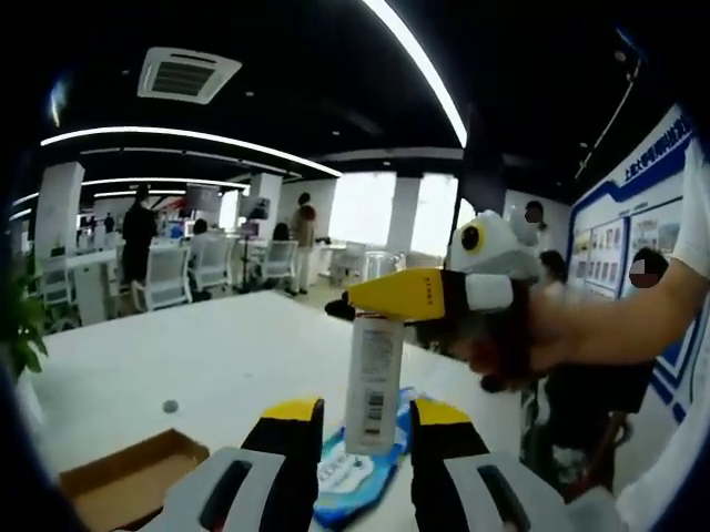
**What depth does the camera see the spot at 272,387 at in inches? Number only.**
18.3

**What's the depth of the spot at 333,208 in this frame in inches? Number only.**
213.3

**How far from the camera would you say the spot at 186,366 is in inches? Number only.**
17.2

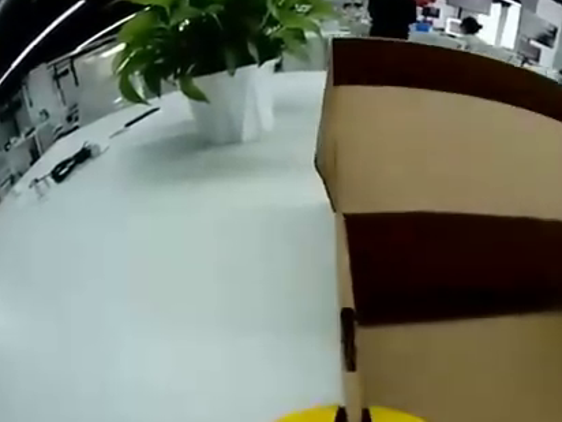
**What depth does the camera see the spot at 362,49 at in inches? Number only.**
7.9

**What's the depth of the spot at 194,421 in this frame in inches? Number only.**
6.2

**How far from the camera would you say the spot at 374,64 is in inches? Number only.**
8.1

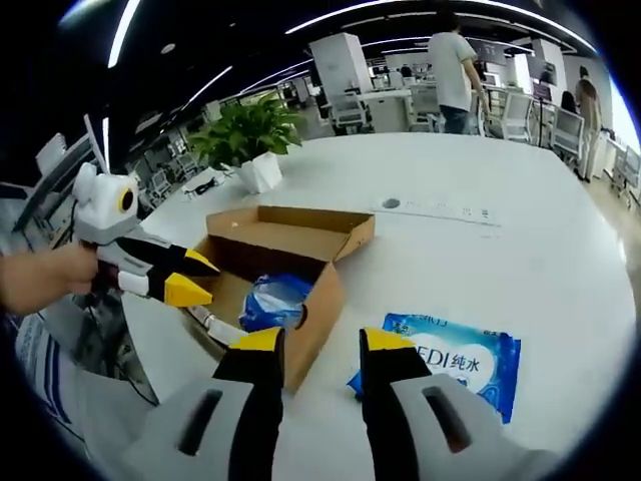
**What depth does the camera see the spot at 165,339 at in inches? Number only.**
12.6

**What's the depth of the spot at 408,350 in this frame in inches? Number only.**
3.0

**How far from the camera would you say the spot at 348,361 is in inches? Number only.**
9.1

